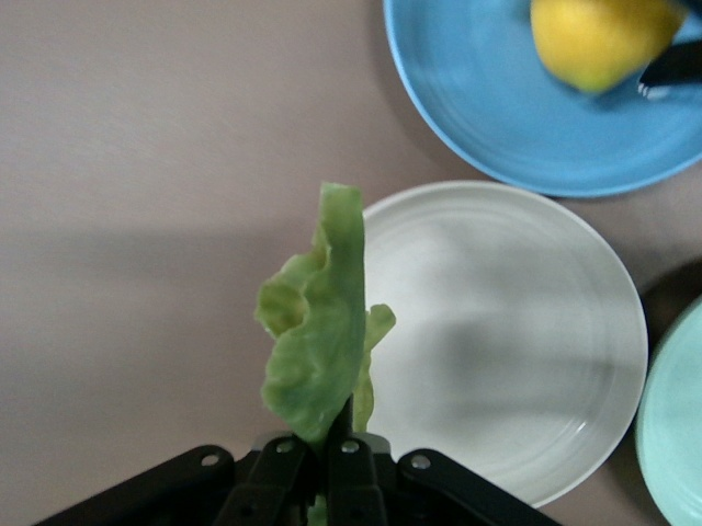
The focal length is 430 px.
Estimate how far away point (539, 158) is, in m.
0.229
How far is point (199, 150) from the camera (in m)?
0.251
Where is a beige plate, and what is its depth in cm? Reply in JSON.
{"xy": [516, 341], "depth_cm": 24.6}
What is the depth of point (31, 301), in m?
0.275
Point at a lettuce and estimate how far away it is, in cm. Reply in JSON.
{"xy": [319, 330], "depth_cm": 12.9}
